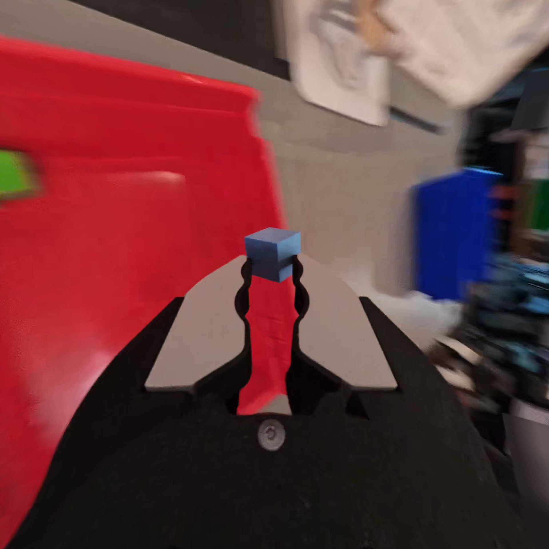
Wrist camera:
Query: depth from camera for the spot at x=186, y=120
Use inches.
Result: The spot at x=186, y=120 sits about 7.0 in away.
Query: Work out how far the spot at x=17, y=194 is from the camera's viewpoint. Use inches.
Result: 6.4 in.
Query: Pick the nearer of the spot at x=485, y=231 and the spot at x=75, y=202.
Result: the spot at x=75, y=202
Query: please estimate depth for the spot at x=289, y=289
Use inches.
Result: Roughly 8.2 in.
